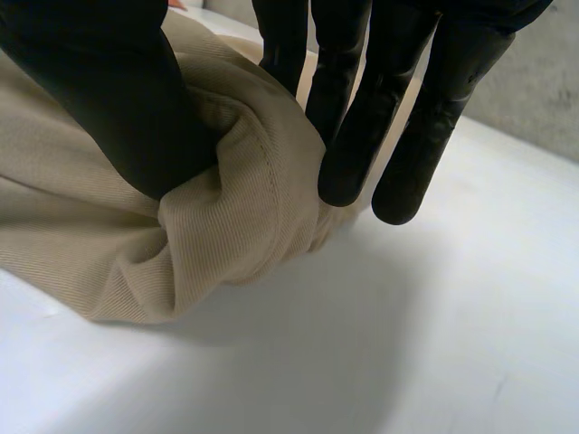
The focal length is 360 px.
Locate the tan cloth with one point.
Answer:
(245, 209)

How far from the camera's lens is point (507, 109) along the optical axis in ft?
1.769

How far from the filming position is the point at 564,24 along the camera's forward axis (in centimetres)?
47.3
